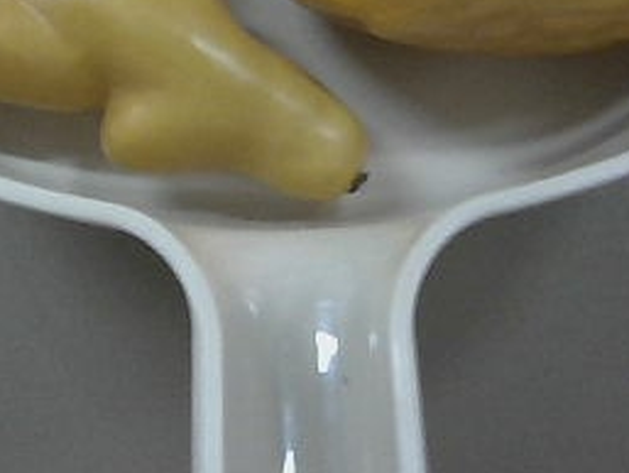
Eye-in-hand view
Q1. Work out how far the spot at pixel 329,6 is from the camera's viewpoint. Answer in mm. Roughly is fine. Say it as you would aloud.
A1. Two hundred one millimetres.

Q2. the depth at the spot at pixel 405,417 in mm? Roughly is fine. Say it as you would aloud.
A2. One hundred fifty-four millimetres.

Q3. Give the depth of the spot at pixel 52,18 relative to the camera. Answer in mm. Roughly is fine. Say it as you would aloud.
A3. One hundred ninety-eight millimetres.

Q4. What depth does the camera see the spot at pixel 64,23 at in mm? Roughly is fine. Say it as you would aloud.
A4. One hundred ninety-eight millimetres.

